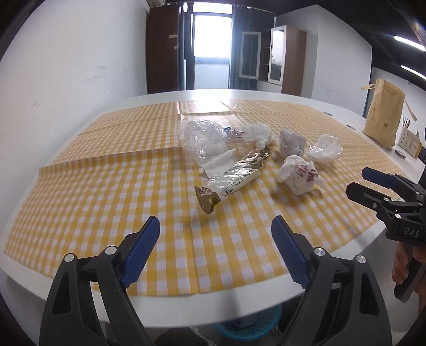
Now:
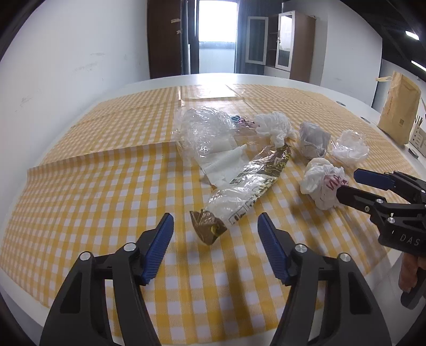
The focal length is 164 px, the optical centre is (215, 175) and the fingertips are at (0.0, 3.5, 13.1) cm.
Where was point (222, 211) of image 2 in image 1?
[217, 188]
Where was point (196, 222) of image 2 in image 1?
[199, 194]
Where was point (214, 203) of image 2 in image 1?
[212, 183]
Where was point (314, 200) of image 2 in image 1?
[290, 188]
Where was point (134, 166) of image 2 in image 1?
[145, 166]
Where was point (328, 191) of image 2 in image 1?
[299, 178]
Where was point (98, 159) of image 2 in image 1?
[112, 160]
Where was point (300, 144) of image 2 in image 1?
[280, 147]
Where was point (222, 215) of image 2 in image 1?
[217, 190]
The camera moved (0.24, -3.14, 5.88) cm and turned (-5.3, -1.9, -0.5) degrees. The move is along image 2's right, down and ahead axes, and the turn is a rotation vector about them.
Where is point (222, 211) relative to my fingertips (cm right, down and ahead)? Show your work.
In image 1: (217, 188)
Lens distortion: small
With the camera's turn undone = (217, 188) rotated by (5.3, 1.9, 0.5) degrees = (222, 173)
Parallax in y = 173 - 211 = -38 px
Pixels from centre = 173 - 175 = -2 px
Depth = (focal length * move down - pixels from centre * move ahead) / parallax = (164 * (-3.14) - (-2) * 5.88) / (-38) = (-514.96 - (-11.76)) / (-38) = -503.2 / (-38) = 13.2 cm
Right of the camera = (x - centre x) * depth / focal length = (222 - 215) * 13.2 / 164 = 0.6 cm
Down from the camera = (y - centre y) * depth / focal length = (211 - 175) * 13.2 / 164 = 2.9 cm
Offset = (right, down, depth) - fingertips = (0.6, 2.9, 13.2) - (0.0, 3.5, 13.1) = (0.6, -0.6, 0.1) cm
If I closed now, would that point be between the fingertips? yes
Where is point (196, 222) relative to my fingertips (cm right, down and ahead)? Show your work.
In image 1: (199, 194)
Lens distortion: small
With the camera's turn undone = (199, 194) rotated by (5.3, 1.9, 0.5) degrees = (204, 179)
Parallax in y = 179 - 222 = -43 px
Pixels from centre = 179 - 175 = 4 px
Depth = (focal length * move down - pixels from centre * move ahead) / parallax = (164 * (-3.14) - 4 * 5.88) / (-43) = (-514.96 - 23.52) / (-43) = -538.48 / (-43) = 12.5 cm
Right of the camera = (x - centre x) * depth / focal length = (196 - 215) * 12.5 / 164 = -1.4 cm
Down from the camera = (y - centre y) * depth / focal length = (222 - 175) * 12.5 / 164 = 3.6 cm
Offset = (right, down, depth) - fingertips = (-1.4, 3.6, 12.5) - (0.0, 3.5, 13.1) = (-1.4, 0.1, -0.6) cm
If I closed now, would that point be between the fingertips? yes
